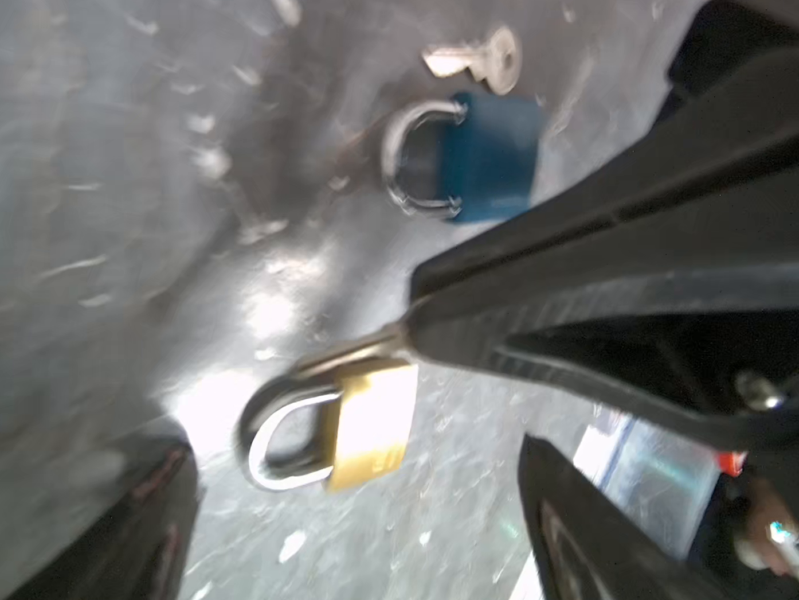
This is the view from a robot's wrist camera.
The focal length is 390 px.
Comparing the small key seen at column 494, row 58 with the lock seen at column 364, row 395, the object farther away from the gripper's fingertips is the small key.
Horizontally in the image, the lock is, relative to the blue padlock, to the left.
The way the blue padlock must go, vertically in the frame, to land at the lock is down.
